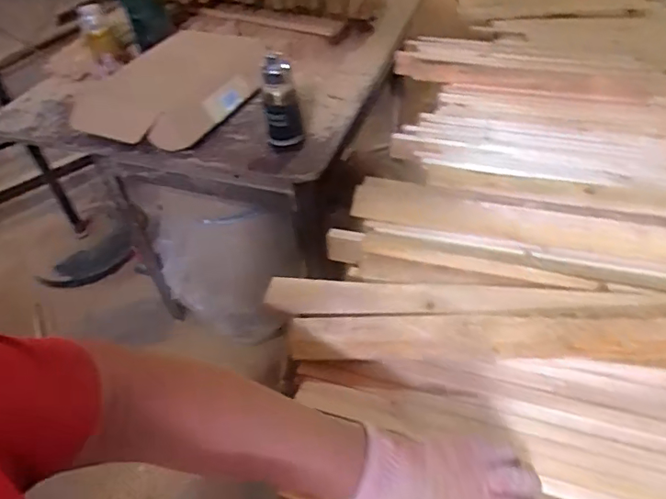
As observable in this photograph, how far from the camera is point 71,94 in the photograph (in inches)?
53.42

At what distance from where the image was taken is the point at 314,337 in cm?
60.2

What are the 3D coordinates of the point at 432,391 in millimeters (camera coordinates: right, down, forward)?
(113, 161, 581)

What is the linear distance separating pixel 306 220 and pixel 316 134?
356mm

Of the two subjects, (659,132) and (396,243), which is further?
(659,132)

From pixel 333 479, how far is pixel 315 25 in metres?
1.243

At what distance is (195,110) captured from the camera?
3.631 ft

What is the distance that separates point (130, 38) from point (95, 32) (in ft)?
0.269

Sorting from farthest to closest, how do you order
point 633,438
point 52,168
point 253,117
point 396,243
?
point 52,168 > point 253,117 > point 396,243 > point 633,438

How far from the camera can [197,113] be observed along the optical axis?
1103 millimetres

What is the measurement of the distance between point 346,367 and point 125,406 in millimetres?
288

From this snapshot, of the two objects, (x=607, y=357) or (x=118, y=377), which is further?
(x=607, y=357)

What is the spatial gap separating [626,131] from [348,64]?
2.176 feet

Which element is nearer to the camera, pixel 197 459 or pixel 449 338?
pixel 197 459

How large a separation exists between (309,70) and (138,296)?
43.11 inches

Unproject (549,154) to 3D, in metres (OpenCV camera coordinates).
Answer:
(0.420, -0.184, 0.989)

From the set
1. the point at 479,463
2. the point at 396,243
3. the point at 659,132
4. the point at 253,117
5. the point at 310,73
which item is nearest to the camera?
the point at 479,463

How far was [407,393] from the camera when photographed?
582 mm

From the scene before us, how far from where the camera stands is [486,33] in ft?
4.631

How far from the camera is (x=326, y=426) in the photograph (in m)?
0.417

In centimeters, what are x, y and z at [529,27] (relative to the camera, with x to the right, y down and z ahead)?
(53.1, -59.9, 138.0)

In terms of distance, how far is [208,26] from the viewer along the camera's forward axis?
1373 millimetres

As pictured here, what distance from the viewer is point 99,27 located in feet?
4.284
